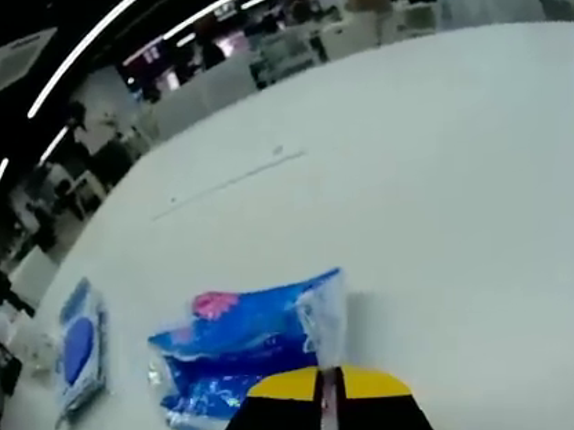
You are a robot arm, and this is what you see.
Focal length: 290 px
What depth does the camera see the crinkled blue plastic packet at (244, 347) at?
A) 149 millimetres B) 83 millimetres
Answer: A) 149 millimetres
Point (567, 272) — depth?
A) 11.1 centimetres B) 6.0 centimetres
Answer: A) 11.1 centimetres
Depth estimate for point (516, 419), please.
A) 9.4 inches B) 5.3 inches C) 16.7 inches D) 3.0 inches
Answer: D) 3.0 inches
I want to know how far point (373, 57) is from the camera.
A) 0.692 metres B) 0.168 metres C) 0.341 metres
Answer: A) 0.692 metres
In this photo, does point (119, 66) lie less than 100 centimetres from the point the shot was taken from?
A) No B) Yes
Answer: A) No
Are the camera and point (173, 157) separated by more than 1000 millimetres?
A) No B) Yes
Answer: A) No
